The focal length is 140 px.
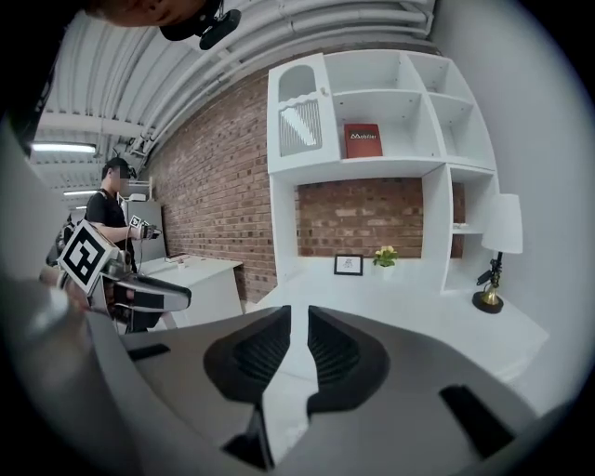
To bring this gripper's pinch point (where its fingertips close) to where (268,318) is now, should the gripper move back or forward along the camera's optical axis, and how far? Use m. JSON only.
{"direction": "back", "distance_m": 0.022}

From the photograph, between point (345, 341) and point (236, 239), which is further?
point (236, 239)

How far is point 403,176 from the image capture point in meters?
0.574

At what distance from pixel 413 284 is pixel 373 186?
0.540 metres

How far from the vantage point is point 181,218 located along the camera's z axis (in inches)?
55.13

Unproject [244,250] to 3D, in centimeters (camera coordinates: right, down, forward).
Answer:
(-46.1, 10.4, 109.0)

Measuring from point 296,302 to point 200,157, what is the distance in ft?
5.320

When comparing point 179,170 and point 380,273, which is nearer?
point 380,273

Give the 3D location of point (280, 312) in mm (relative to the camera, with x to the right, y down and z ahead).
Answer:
(-15, 56, 96)

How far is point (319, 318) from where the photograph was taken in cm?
8.8

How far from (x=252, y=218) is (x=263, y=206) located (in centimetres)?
13.1

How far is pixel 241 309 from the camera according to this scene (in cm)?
110.1

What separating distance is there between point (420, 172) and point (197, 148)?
191.0cm

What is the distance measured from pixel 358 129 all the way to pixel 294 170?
39.7 centimetres

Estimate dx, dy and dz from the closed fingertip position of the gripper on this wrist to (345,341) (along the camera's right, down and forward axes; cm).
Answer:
(3.1, 0.3, -4.3)

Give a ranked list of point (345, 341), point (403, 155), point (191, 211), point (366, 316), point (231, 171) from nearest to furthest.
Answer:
1. point (345, 341)
2. point (366, 316)
3. point (403, 155)
4. point (231, 171)
5. point (191, 211)

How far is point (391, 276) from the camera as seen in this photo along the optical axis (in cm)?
63.2

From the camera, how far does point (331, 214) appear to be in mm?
809

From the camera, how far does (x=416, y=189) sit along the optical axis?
0.619 m

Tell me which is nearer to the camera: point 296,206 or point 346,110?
point 346,110

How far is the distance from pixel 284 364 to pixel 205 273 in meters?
0.874

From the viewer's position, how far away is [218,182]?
3.592 ft

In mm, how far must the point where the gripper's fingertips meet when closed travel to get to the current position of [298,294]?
489

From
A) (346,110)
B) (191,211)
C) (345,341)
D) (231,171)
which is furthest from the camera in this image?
(191,211)

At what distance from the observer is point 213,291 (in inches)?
33.36

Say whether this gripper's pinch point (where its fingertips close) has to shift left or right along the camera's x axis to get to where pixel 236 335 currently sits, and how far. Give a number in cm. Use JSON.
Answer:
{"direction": "left", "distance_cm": 2.6}

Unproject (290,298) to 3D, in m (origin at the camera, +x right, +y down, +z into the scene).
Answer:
(-0.041, 0.241, 0.527)
